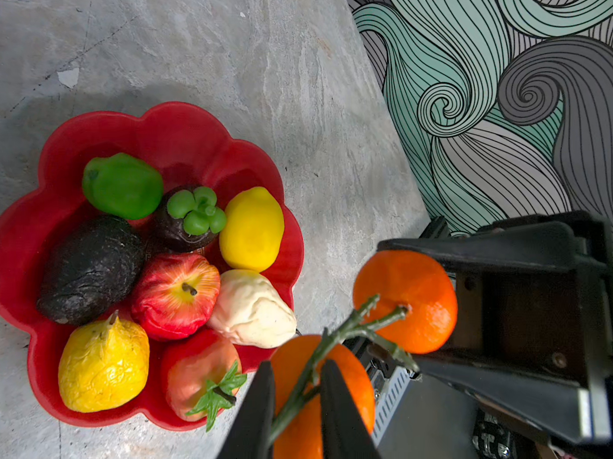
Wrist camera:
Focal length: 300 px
If you swept your gaze across the photo from one side edge to the other, which edge, right or left, should you start from to reach the apple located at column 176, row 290 as late as possible? Return JSON.
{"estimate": "right"}
To bring the avocado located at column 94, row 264 to the middle of the view, should the viewport pan right or left? Return JSON.
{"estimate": "left"}
